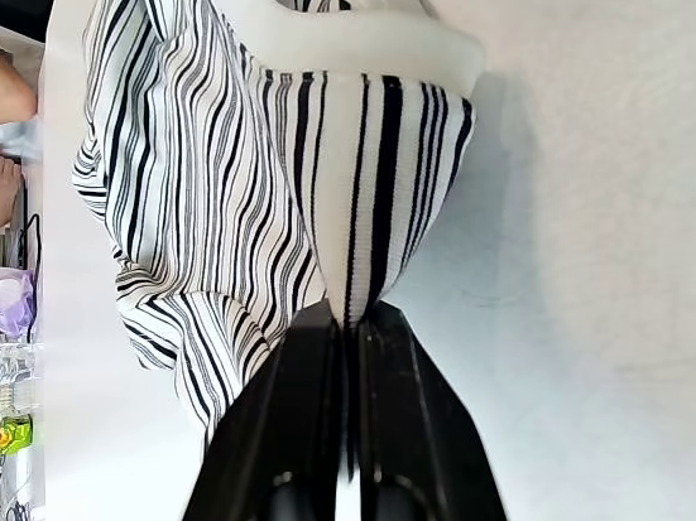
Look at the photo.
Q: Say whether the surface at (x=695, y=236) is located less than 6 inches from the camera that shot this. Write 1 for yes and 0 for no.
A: 1
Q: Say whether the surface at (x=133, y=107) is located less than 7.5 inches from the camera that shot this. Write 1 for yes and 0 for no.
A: 0
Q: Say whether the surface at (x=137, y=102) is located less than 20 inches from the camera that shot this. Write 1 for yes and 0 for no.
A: 1
